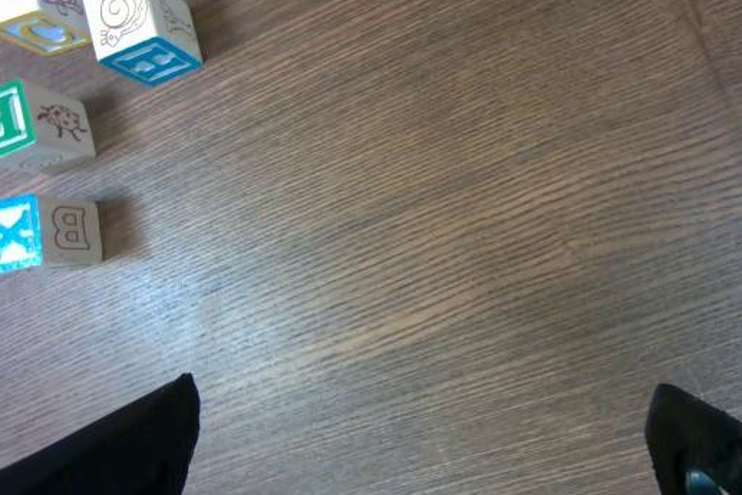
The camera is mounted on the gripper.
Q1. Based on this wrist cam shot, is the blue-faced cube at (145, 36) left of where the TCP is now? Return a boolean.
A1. true

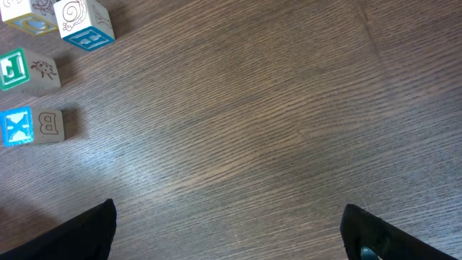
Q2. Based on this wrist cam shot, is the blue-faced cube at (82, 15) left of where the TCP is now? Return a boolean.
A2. true

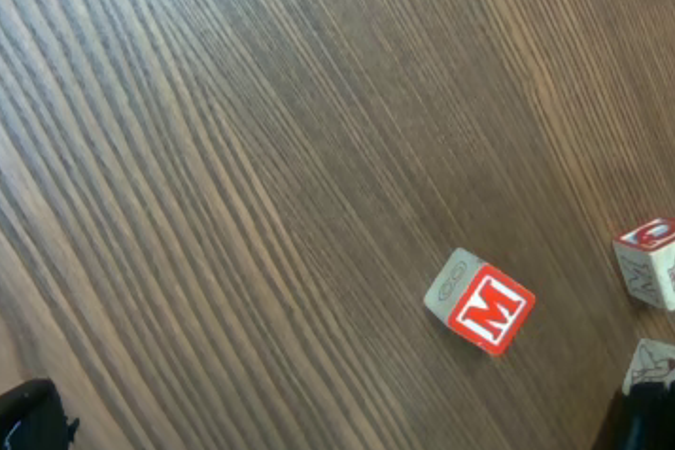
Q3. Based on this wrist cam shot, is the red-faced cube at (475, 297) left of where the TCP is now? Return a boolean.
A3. false

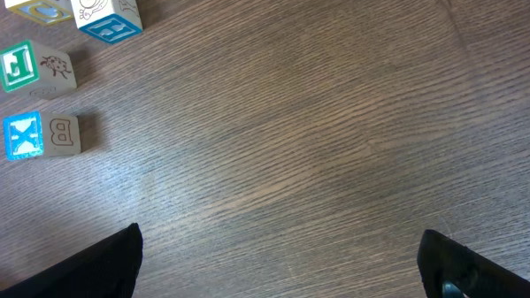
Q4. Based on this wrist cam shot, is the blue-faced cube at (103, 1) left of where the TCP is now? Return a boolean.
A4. true

